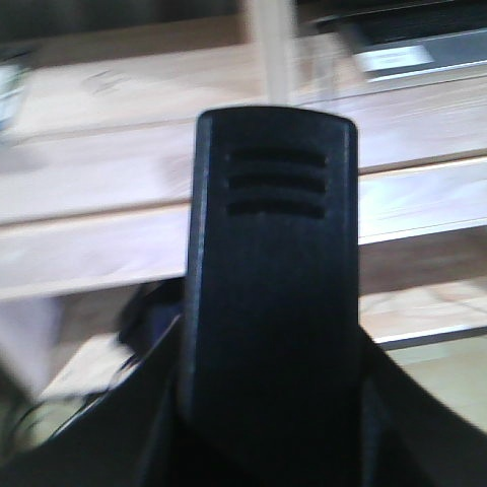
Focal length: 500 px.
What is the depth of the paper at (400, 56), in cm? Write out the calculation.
Physical size ≈ 9.2 cm
Edge pixels: (359, 62), (428, 53)
Apparent size = √((428 − 359)² + (62 − 53)²) = 70 px
Depth = focal length × physical size / apparent size = 500 × 9.2 / 70 = 65.7 cm
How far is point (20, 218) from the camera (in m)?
0.703
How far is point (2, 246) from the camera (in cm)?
73.3
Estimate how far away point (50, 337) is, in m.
1.043
